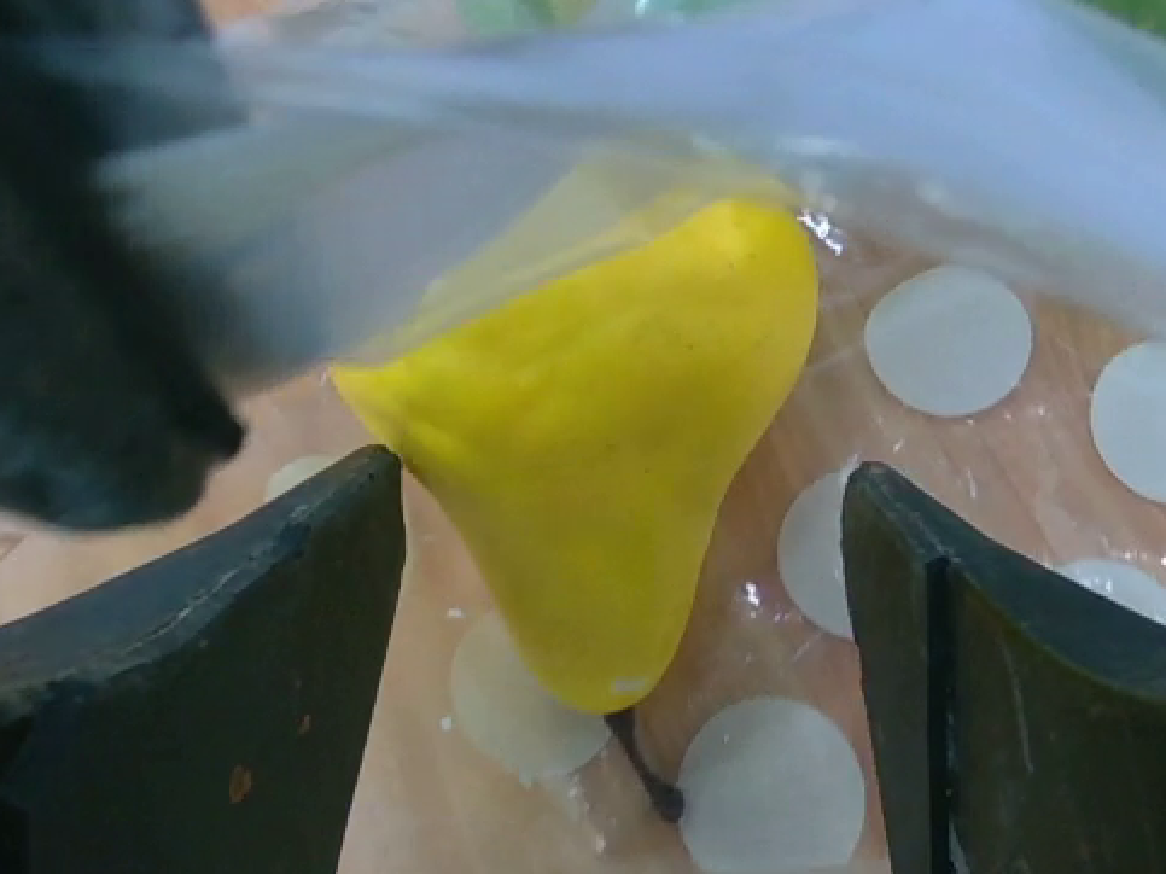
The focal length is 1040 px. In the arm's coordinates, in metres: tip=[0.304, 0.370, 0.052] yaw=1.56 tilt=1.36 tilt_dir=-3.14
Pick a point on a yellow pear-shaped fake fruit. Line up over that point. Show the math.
Yellow pear-shaped fake fruit: pixel (578, 411)
Spot straight below the gripper: (621, 476)
Offset right in the picture ≈ -0.003 m
Offset up in the picture ≈ -0.001 m
Picture right, in the arm's axes = (cos(yaw), sin(yaw)) = (cos(1.56), sin(1.56)) = (0.011, 1.000)
Picture up, in the arm's axes = (-sin(yaw), cos(yaw)) = (-1.000, 0.011)
Move = offset right × picture right + offset up × picture up = -0.003 × (0.011, 1.000) + (-0.001) × (-1.000, 0.011) = (0.001, -0.003) m
New position = tip + move = (0.304, 0.370) + (0.001, -0.003) = (0.305, 0.367) m
Length of the move = √(0.001² + (-0.003)²) = 0.003 m
Lined up before moving (within 0.02 m)? 0.003 < 0.02, so yes
